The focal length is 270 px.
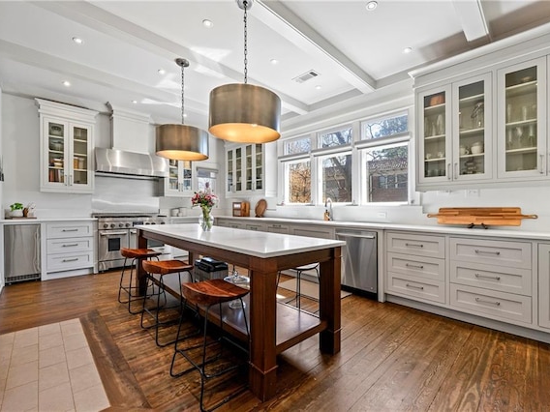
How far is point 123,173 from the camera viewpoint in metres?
5.25

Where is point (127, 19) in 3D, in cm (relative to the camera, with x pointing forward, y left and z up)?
(275, 147, 186)

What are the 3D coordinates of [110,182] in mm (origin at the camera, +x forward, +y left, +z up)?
(5335, 3157, 459)

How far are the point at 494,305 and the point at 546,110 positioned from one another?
1.89 m

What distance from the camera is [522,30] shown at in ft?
8.73

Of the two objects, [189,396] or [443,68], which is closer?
[189,396]

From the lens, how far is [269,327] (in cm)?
172

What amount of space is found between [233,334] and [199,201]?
1.61m

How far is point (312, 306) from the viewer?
3.17m

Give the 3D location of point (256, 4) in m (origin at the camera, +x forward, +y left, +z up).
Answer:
(2.29, 0.16, 1.70)

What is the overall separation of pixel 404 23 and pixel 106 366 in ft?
13.1

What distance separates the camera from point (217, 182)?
22.7ft

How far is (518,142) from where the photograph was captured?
2.63 metres

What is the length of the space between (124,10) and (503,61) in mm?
3750

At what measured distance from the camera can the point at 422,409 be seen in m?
1.56

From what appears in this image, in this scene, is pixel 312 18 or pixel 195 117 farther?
pixel 195 117

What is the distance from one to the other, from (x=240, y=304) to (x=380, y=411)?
1321 millimetres

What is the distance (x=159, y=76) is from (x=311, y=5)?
7.93 feet

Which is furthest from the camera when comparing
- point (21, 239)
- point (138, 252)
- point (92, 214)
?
point (92, 214)

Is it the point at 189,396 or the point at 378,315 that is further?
the point at 378,315

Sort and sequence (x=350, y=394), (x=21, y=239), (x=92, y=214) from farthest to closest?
(x=92, y=214)
(x=21, y=239)
(x=350, y=394)

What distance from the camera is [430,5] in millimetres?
2414

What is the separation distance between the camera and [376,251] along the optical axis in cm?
337
